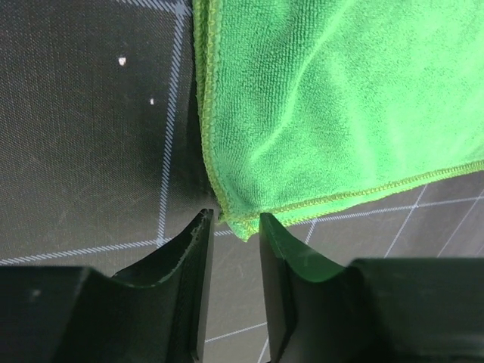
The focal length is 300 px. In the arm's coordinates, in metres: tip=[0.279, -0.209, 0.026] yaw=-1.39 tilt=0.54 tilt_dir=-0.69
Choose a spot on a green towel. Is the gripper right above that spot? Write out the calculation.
Green towel: at (338, 103)
Where the gripper would land: (228, 209)
Error right in the picture ≈ 0.062 m
Error up in the picture ≈ 0.049 m
Picture right, in the arm's axes = (cos(yaw), sin(yaw)) = (cos(-1.39), sin(-1.39)) = (0.180, -0.984)
Picture up, in the arm's axes = (-sin(yaw), cos(yaw)) = (0.984, 0.180)
Move = error right × picture right + error up × picture up = 0.062 × (0.180, -0.984) + 0.049 × (0.984, 0.180) = (0.059, -0.052) m
Goal = tip + move = (0.279, -0.209) + (0.059, -0.052) = (0.338, -0.261) m
Length of the move = √(0.059² + (-0.052)²) = 0.079 m
Lined up (within 0.02 m)? 0.079 ≥ 0.02, so no
